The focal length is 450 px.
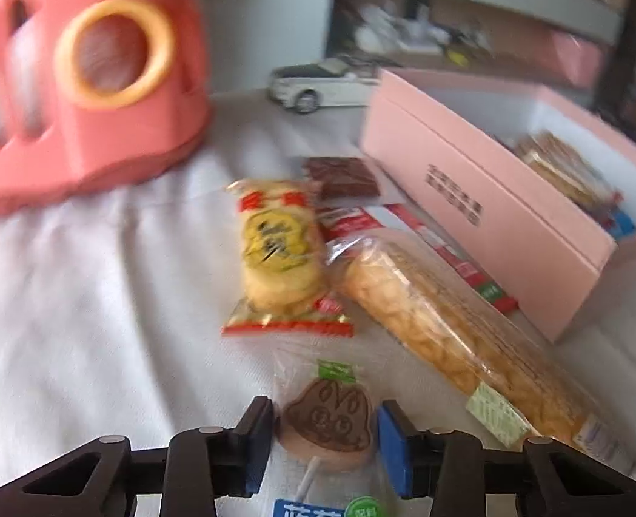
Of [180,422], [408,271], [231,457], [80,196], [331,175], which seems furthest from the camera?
[331,175]

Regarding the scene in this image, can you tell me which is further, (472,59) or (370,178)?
(472,59)

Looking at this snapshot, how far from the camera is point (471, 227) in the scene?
0.824ft

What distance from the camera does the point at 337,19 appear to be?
1.532m

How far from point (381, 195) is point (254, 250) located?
0.110 m

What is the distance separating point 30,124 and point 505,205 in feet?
0.847

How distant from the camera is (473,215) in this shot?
248 mm

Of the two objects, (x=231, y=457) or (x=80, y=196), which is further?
(x=80, y=196)

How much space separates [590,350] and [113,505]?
0.238 meters

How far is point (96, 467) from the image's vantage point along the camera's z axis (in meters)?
0.074

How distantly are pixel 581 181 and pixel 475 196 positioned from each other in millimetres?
123

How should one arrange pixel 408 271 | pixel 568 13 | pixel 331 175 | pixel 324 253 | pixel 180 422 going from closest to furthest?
pixel 180 422 < pixel 408 271 < pixel 324 253 < pixel 331 175 < pixel 568 13

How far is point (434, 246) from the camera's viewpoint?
252 millimetres

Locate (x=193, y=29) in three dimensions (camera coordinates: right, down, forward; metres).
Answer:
(-0.077, -0.144, 0.251)

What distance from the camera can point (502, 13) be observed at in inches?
74.43

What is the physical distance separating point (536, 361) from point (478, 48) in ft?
7.360

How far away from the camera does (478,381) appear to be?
166mm

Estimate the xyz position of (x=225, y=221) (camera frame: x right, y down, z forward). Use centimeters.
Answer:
(-5.2, -2.1, 25.0)

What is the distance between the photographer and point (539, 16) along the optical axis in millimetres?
1676

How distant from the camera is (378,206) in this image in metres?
0.274

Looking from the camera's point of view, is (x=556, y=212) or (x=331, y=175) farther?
(x=331, y=175)

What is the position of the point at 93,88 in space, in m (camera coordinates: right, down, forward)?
(-0.117, -0.092, 0.206)

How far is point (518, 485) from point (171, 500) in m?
0.067
